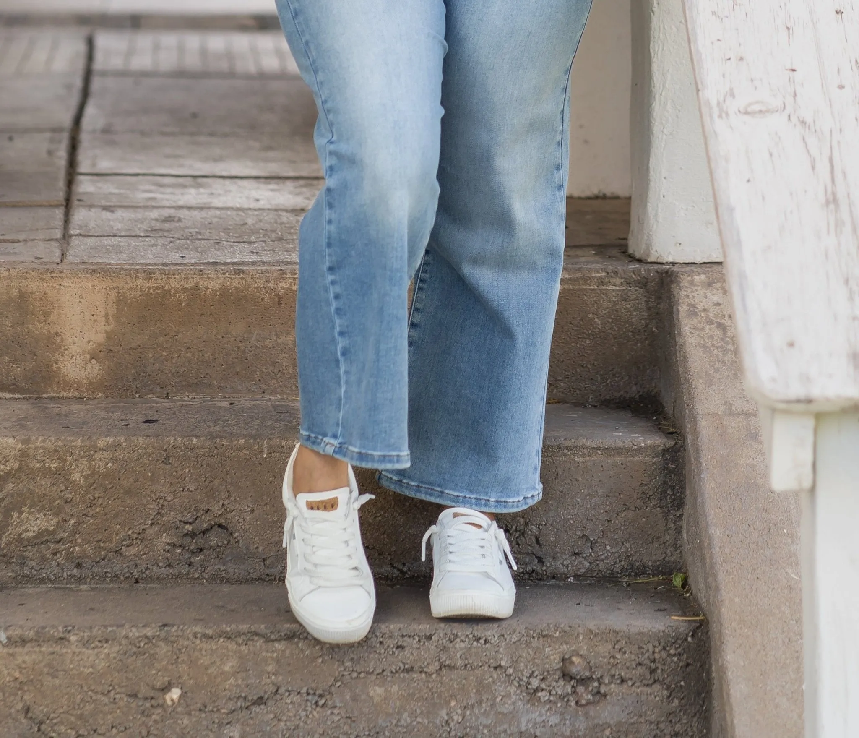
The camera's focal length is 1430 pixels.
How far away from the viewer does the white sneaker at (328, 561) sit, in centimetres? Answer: Approx. 161 cm
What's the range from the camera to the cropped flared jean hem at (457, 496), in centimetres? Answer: Approx. 174 cm
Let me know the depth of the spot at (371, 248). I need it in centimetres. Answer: Approx. 148 cm
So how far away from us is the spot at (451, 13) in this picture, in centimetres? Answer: Approx. 155 cm
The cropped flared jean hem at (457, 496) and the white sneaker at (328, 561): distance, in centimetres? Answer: Approx. 21 cm
